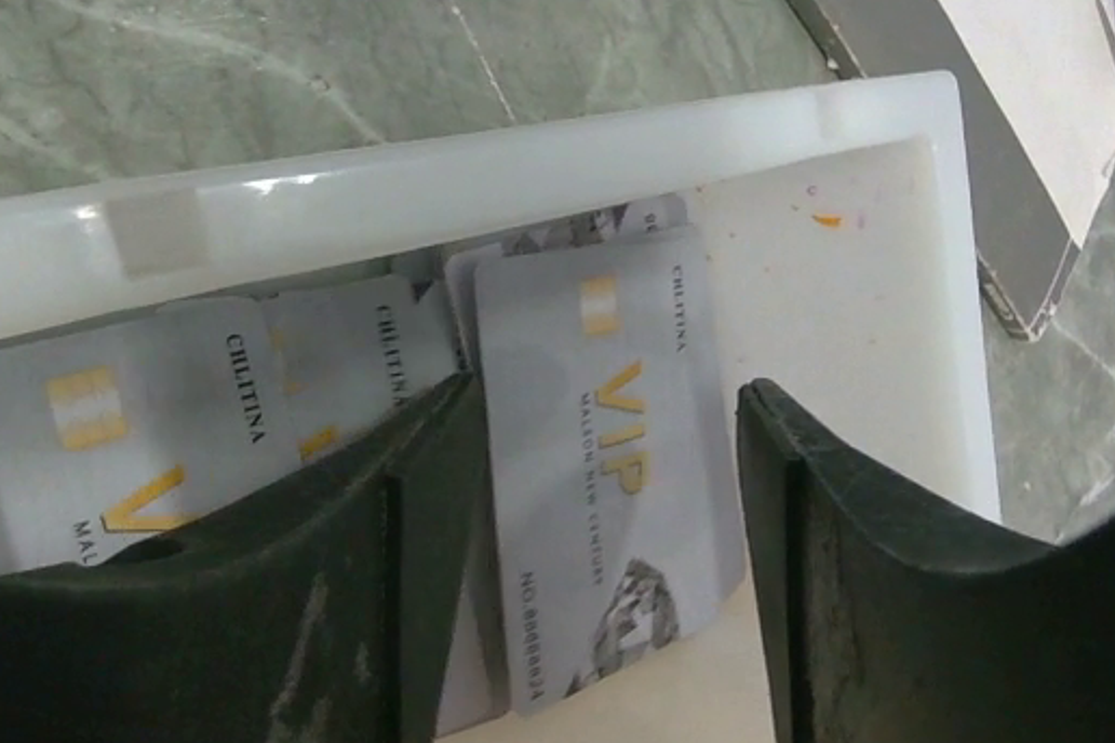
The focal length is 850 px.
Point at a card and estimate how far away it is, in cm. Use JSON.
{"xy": [616, 495], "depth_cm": 16.9}
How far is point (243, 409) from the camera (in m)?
0.135
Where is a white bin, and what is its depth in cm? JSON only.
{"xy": [828, 197], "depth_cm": 15.9}
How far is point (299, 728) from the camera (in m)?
0.072
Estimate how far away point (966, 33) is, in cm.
27.1
